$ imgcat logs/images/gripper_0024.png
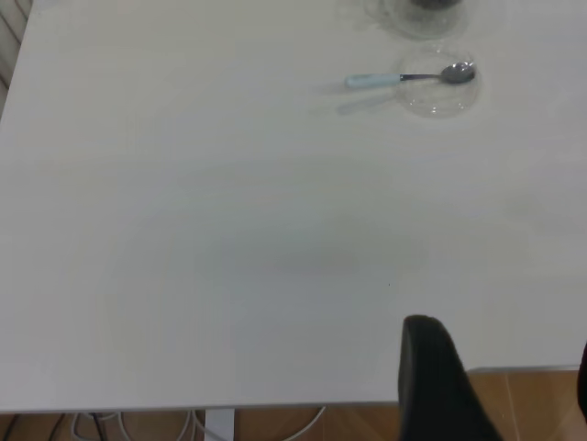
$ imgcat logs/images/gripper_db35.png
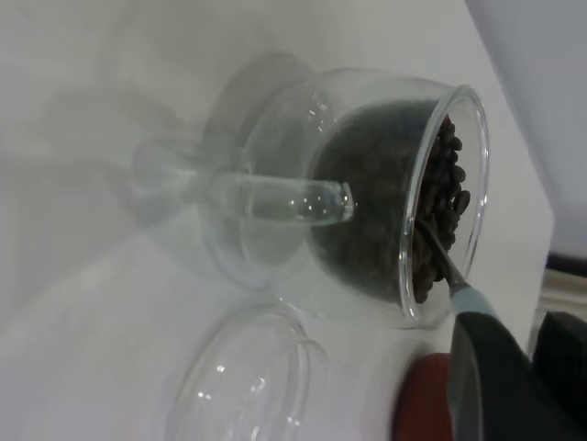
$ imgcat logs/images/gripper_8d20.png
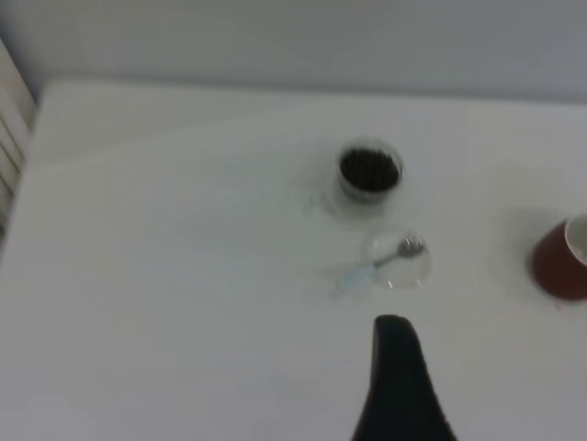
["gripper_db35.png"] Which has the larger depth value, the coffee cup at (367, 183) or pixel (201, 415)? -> Pixel (201, 415)
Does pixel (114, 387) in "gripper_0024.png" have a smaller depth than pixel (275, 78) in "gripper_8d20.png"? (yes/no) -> Yes
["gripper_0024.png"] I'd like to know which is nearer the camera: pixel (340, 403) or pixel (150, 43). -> Pixel (340, 403)
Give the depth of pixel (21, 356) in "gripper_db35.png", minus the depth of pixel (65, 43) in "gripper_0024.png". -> -45.2 cm
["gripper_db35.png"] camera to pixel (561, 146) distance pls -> About 65.1 cm
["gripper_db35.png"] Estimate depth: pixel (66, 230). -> About 16.2 cm
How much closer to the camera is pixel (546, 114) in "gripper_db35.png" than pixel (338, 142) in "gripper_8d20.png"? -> 22.1 cm
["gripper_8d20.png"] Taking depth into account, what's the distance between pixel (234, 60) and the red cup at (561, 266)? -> About 50.4 cm
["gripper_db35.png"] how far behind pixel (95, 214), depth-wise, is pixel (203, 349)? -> About 5.2 cm
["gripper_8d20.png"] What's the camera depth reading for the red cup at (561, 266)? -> About 66.2 cm
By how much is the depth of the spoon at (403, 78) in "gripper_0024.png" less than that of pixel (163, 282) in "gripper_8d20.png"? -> 9.7 cm
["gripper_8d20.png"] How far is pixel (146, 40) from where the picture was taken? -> About 76.1 cm
